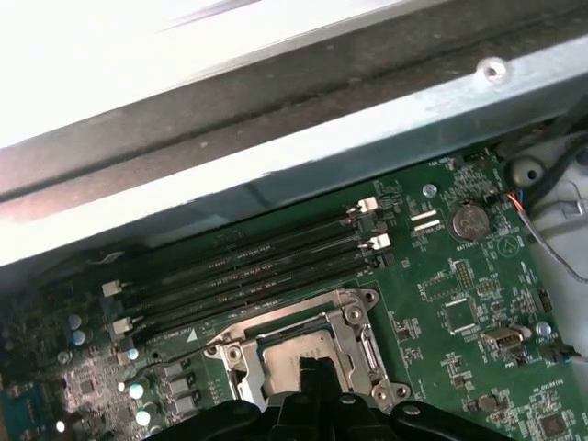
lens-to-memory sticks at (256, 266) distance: 8.1 inches.
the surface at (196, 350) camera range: 7.4 inches.
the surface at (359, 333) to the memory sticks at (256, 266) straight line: 2.7 inches.
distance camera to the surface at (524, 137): 7.3 inches.
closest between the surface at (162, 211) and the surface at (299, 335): The surface at (162, 211).
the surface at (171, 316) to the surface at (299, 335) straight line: 2.9 inches.
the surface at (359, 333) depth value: 7.9 inches.
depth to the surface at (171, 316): 8.1 inches.
